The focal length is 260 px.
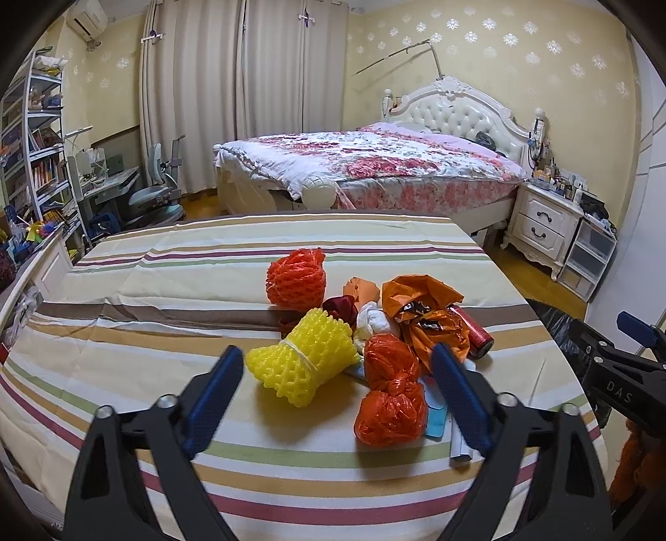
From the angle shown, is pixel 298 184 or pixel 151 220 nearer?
pixel 298 184

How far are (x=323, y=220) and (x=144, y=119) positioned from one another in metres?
2.690

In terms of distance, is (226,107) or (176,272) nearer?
(176,272)

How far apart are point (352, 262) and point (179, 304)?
21.3 cm

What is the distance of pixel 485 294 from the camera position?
264mm

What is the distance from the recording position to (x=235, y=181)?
1.463m

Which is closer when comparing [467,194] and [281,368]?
[281,368]

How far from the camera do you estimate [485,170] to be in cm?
112.3

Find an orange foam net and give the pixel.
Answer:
(296, 279)

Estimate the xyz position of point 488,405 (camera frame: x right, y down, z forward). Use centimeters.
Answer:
(5.0, 4.2, 6.6)

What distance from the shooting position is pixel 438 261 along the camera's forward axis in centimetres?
32.0

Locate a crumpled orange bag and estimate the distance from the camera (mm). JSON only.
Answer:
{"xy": [419, 311], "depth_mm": 183}

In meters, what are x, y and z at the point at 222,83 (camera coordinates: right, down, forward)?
(-1.203, -2.055, 1.892)

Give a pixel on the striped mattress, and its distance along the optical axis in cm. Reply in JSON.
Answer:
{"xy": [166, 291], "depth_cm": 26.2}

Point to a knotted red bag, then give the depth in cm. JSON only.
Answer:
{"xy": [391, 395], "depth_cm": 13.3}

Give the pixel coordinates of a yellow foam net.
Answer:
[301,360]

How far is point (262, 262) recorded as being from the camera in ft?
1.038

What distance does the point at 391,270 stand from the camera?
30.4cm

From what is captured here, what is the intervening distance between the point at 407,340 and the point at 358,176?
2.131ft

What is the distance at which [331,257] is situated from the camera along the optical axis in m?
0.327

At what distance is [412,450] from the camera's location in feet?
0.449

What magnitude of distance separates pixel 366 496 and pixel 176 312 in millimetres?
246
